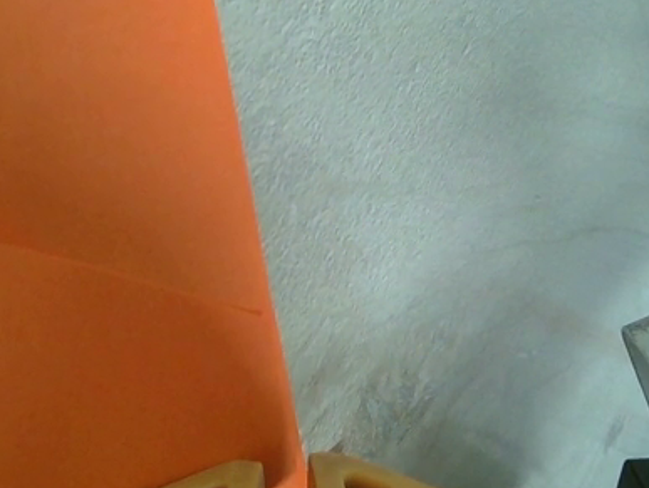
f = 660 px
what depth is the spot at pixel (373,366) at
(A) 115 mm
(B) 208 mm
A
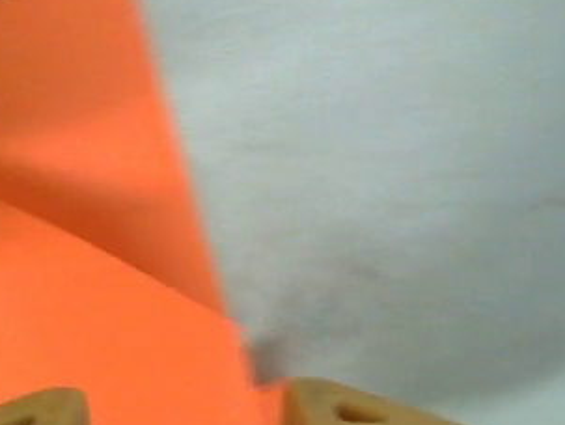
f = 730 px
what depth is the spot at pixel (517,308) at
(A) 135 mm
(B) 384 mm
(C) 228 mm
C
